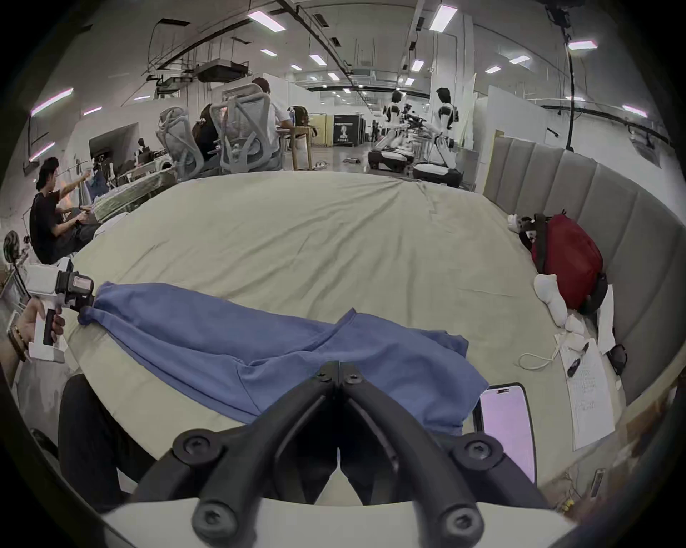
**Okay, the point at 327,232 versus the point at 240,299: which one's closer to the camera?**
point at 240,299

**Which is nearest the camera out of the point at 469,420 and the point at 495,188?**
point at 469,420

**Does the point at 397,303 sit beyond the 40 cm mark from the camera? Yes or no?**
No

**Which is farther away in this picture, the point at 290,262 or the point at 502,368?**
point at 290,262

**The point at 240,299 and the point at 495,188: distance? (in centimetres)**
107.7

